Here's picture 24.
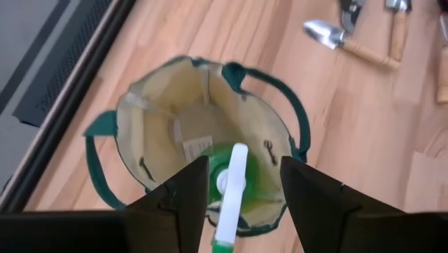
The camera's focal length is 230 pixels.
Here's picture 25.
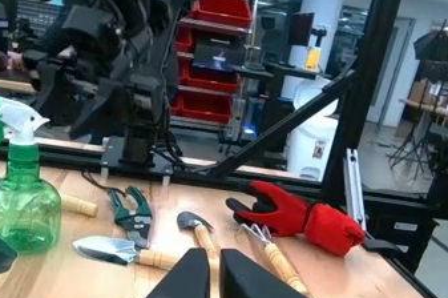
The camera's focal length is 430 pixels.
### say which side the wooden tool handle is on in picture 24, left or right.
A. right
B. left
A. right

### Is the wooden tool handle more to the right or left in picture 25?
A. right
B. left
B. left

